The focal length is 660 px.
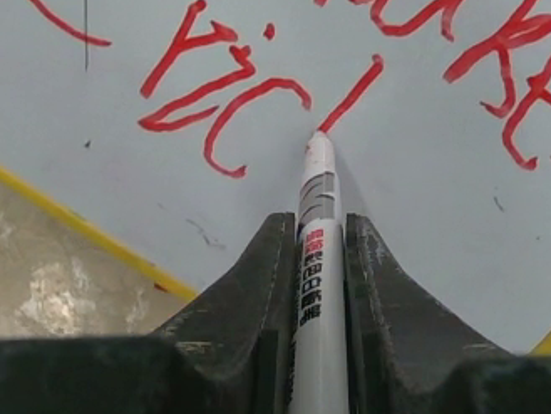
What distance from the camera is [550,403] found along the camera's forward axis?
0.033 metres

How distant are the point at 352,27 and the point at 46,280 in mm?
225

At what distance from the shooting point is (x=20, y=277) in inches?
13.32

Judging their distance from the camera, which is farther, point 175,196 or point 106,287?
point 106,287

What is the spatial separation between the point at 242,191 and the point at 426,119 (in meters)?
0.062

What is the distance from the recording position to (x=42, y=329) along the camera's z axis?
1.103ft

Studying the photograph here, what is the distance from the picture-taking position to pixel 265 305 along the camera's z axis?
0.094 metres

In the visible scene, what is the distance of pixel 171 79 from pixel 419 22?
76 mm

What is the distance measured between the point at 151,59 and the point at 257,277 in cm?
11.6

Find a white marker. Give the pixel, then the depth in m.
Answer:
[315,290], 0.114 m

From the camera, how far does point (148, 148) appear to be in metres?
0.212

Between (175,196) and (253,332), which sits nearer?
(253,332)

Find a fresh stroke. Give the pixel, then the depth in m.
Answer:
(354, 94), 0.186 m

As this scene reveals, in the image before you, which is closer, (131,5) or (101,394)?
(101,394)

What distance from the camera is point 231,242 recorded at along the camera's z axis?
0.217 metres

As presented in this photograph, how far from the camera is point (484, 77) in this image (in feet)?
0.570

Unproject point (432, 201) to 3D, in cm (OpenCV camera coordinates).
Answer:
(4.6, -0.2, 19.0)

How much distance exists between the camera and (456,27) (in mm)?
171

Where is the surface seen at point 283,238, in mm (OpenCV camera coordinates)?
(2, 6, 125)
